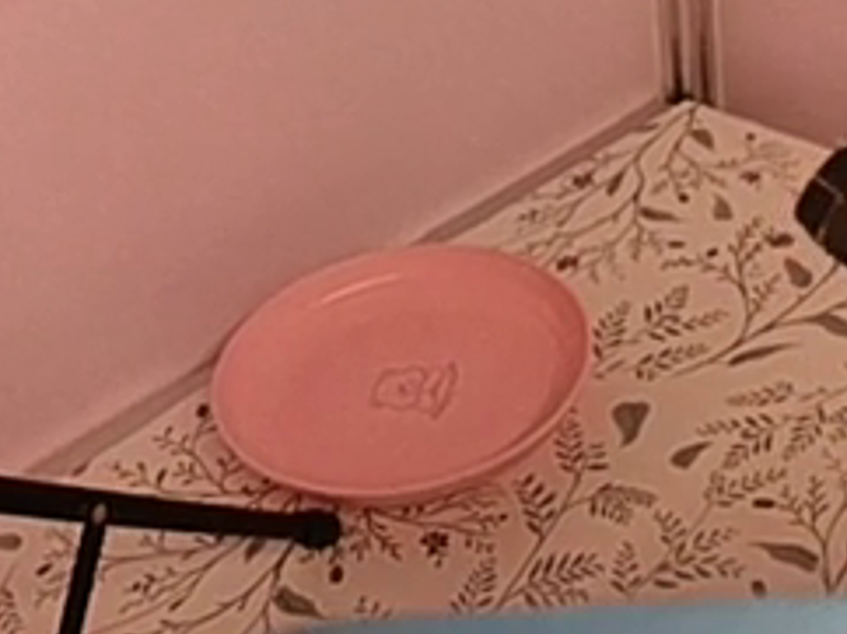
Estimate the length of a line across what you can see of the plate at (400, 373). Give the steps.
Real span ≈ 19.5 cm
Opposite edges: (219, 421), (586, 329)
Span in pixels = sqrt((586 - 219)^2 + (421 - 329)^2) = 378 px
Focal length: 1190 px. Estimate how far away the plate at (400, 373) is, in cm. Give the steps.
Depth = focal length * real span / span in pixels = 1190 * 19.5 / 378 = 61.4 cm
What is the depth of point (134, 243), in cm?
61.8
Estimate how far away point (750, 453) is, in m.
0.56
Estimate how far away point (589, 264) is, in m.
0.70
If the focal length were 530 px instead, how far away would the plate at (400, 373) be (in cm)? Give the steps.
Depth = focal length * real span / span in pixels = 530 * 19.5 / 378 = 27.3 cm
